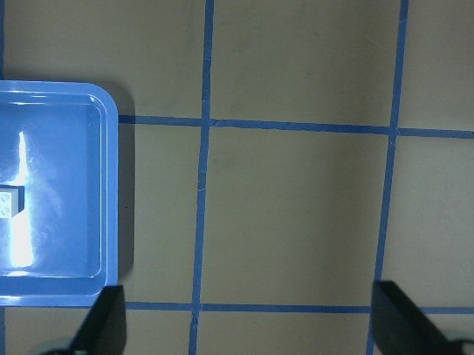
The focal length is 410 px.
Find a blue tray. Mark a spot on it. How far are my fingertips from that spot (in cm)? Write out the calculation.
Where the fingertips would meet: at (245, 292), depth ≈ 16.0 cm
Blue tray: at (40, 137), depth ≈ 48.6 cm
Forward = object depth - fingertip depth = 48.6 - 16.0 = 32.6 cm
Right of the fingertips ≈ -22.1 cm
Down from the fingertips ≈ -6.9 cm
Total distance = √(forward² + right² + down²) = √(32.6² + (-22.1)² + (-6.9)²) = 40.0 cm
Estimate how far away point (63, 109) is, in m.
0.483
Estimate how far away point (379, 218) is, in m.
0.528
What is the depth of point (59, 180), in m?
0.494
